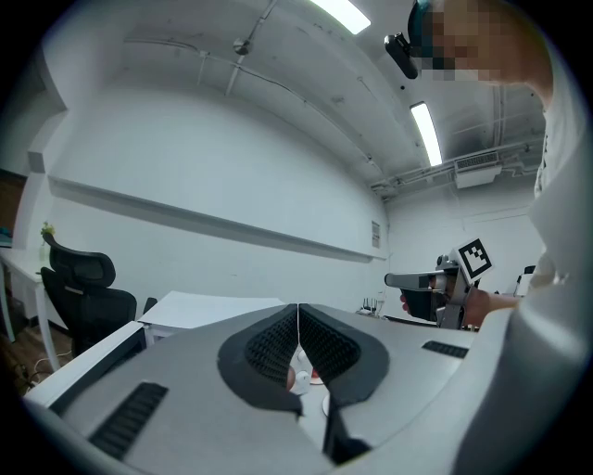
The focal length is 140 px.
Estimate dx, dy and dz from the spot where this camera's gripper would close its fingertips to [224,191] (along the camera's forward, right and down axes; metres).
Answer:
(1.078, -0.672, -0.476)

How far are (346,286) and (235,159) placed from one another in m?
2.444

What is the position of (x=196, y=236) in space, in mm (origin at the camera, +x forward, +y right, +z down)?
(1149, -926, -8)

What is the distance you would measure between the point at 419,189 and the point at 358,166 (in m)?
1.797

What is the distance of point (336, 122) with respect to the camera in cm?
173.9

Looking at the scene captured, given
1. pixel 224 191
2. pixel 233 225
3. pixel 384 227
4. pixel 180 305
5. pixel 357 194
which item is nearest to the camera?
pixel 180 305

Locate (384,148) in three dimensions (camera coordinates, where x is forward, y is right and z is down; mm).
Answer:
(2076, 1613, -1620)

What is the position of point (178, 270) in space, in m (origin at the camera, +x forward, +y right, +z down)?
(1.022, -1.056, 0.300)

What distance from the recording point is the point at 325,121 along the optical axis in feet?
5.473

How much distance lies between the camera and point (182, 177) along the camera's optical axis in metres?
0.968

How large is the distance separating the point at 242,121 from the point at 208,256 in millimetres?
1561

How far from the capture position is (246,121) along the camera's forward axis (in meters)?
1.356

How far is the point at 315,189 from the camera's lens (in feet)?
6.094

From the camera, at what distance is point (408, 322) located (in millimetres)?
2300

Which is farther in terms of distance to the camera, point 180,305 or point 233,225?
point 233,225

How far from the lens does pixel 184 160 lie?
3.211 ft

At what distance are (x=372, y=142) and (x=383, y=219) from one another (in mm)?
1831

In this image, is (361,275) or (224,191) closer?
(224,191)

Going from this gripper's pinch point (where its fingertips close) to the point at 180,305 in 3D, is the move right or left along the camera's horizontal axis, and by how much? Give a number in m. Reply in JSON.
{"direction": "left", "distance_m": 0.340}

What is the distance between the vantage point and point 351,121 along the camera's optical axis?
171.0 centimetres

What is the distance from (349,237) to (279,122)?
6.670 feet

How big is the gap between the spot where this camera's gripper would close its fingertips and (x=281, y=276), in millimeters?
1571

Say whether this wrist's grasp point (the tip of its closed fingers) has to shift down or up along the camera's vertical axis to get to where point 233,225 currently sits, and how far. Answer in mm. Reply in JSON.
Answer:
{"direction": "up", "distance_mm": 167}

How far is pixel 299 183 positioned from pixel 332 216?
26.63 inches

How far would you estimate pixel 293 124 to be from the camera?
1760mm

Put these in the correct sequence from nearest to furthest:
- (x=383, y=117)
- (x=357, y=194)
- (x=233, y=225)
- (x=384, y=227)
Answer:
(x=233, y=225)
(x=383, y=117)
(x=357, y=194)
(x=384, y=227)
